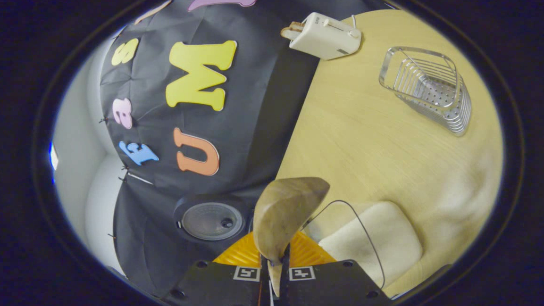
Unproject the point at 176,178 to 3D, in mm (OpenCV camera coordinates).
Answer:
(-662, 182, 915)

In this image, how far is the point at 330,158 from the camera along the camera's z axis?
1.437 feet

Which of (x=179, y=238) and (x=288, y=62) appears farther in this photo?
(x=179, y=238)

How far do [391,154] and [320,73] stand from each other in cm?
49.8

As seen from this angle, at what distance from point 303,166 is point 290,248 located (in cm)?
51.3

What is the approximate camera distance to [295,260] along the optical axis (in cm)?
7.5

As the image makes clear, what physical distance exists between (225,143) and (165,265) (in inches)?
52.28

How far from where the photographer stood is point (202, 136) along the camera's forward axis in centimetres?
73.3

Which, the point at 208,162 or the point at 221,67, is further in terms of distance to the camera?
the point at 208,162

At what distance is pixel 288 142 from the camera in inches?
32.13

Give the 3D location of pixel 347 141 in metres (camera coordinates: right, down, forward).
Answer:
(0.199, -0.039, 0.377)

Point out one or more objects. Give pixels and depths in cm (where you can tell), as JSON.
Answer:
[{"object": "wire chopstick holder", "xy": [428, 88]}, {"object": "cream cloth", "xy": [378, 241]}, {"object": "spoon", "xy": [281, 218], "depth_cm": 8.1}, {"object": "white toaster", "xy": [324, 36]}]

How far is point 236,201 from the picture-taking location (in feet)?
1.35

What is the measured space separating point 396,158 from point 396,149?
0.02 metres

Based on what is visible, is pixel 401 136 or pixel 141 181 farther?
pixel 141 181

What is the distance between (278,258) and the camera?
0.268 feet

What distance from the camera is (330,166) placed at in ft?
1.42

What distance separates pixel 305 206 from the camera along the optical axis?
8.2cm
